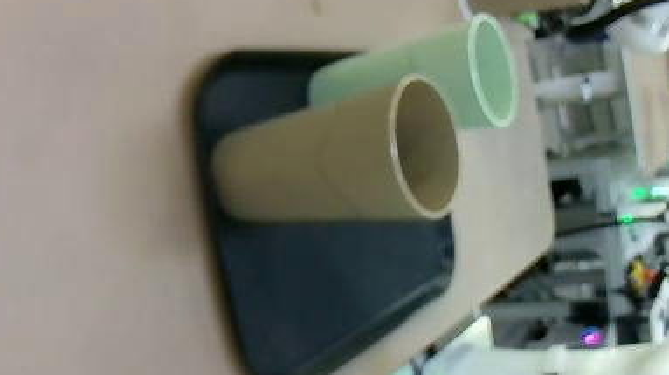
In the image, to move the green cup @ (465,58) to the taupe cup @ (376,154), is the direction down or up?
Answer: down
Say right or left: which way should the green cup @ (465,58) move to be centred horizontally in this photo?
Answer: left
